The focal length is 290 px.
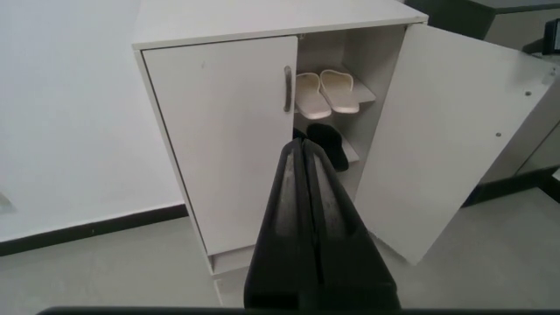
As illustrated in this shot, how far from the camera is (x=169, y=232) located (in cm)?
111.9

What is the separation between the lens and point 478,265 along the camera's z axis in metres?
1.084

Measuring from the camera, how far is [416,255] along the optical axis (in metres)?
0.923

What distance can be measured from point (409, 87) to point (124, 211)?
3.397 ft

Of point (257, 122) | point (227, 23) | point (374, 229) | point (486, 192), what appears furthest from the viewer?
point (486, 192)

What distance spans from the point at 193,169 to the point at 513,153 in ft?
3.949

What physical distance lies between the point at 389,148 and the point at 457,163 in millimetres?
167

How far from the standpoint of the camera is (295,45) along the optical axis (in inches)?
19.92

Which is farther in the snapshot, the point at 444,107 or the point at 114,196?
the point at 114,196

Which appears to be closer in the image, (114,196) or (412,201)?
(412,201)

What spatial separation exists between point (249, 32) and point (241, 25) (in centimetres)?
2.7

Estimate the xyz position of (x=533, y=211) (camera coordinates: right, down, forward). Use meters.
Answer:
(1.131, 0.228, 1.264)

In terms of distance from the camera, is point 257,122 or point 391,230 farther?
point 391,230

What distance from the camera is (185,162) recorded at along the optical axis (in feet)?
1.975

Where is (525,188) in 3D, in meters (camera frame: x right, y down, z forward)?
(1.177, 0.137, 1.357)

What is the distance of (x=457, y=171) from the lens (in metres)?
0.688

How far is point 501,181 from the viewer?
1.238 m

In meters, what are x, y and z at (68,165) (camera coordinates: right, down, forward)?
(-0.646, 0.018, 0.882)

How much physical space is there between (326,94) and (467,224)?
37.23 inches

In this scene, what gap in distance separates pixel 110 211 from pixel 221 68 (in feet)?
2.759

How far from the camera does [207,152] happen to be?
60.3cm

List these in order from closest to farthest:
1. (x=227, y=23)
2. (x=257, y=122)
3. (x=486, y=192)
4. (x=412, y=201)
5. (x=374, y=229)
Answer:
(x=227, y=23)
(x=257, y=122)
(x=412, y=201)
(x=374, y=229)
(x=486, y=192)

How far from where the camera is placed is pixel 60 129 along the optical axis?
79.8cm
